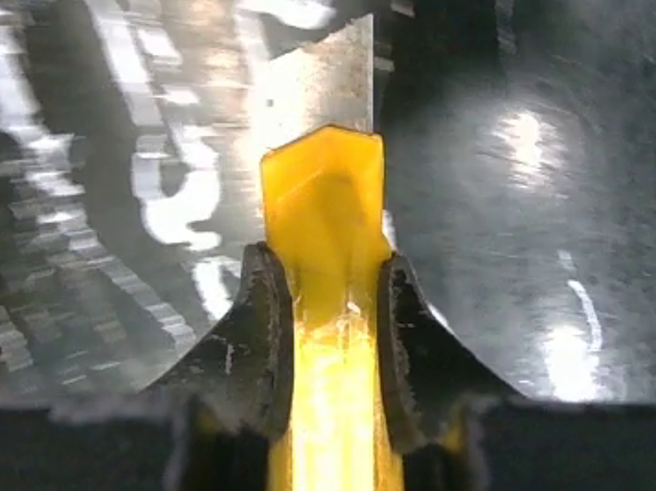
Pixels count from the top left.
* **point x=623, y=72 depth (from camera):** 16.0 cm
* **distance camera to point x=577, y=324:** 20.1 cm
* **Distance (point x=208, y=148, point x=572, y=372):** 12.2 cm
